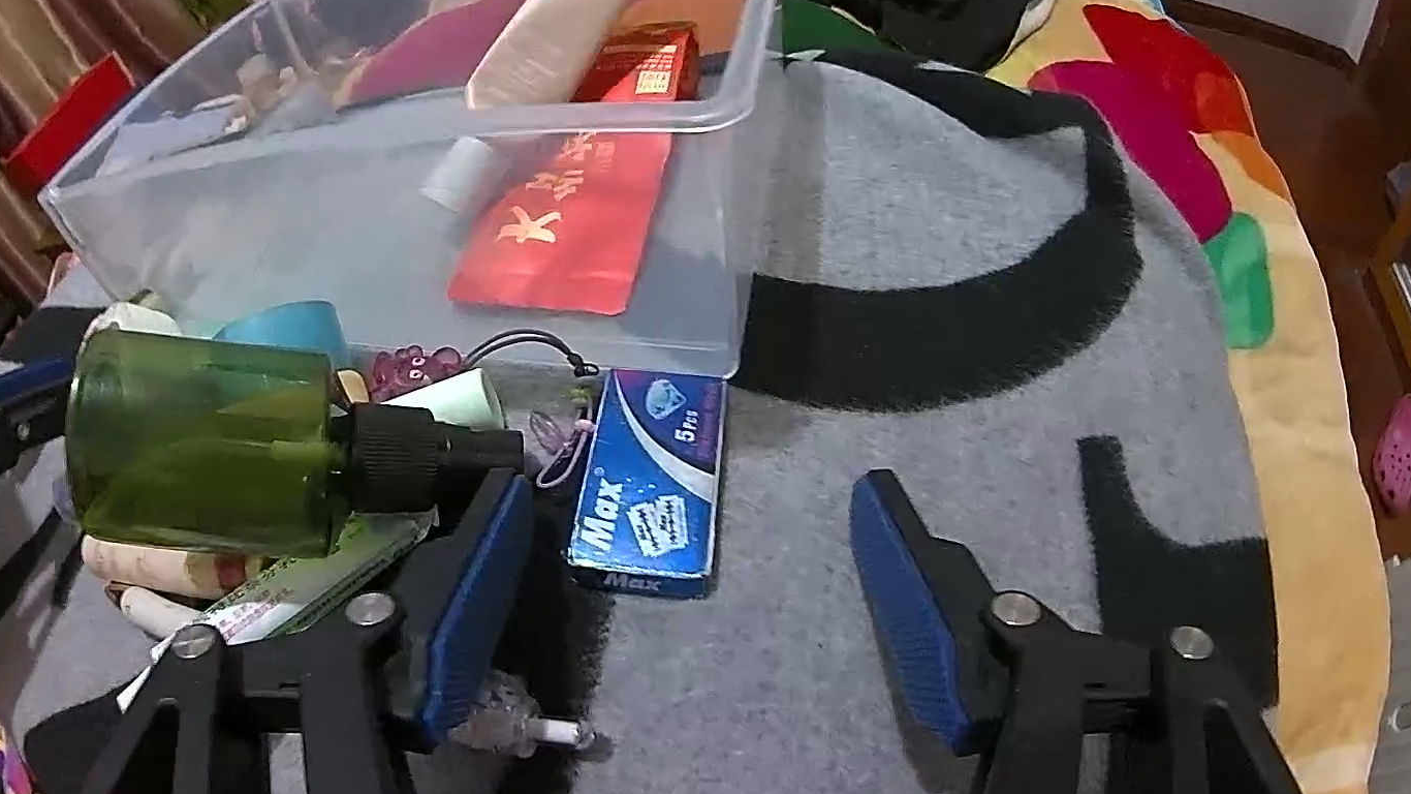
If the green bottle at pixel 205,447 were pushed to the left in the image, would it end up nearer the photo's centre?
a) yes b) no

b)

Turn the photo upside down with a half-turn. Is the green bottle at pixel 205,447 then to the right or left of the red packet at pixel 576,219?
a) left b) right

b)

